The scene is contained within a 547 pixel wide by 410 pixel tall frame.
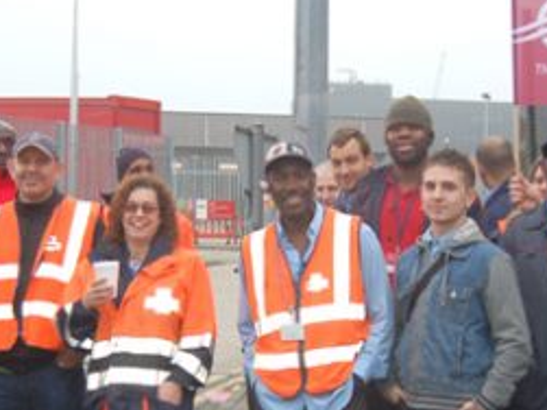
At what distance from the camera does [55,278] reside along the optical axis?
17.5 feet

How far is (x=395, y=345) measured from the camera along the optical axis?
498 cm

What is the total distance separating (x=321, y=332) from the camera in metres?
4.80

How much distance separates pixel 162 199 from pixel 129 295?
429mm

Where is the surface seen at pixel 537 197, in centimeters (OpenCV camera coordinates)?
(125, -3, 584)

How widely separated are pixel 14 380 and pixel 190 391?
87cm

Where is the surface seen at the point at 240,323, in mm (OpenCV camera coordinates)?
(-137, 498, 5121)

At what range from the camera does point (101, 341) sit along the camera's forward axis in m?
5.06

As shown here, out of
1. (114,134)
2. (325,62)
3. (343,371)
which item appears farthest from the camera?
(114,134)

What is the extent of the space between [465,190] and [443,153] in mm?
173

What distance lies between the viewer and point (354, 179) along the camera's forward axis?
616 centimetres

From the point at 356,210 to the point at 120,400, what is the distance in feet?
5.26

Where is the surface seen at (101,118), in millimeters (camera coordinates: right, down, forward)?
(-4747, -2354, 34188)

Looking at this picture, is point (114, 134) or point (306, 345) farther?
point (114, 134)

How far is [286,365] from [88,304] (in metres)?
0.87

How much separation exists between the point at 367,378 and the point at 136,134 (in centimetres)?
2578

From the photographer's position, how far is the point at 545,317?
4782 millimetres

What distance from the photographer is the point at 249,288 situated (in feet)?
16.5

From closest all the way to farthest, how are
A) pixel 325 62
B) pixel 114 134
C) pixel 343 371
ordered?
pixel 343 371 → pixel 325 62 → pixel 114 134

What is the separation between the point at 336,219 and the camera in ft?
16.2

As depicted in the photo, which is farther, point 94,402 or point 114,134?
point 114,134

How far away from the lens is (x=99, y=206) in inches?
220
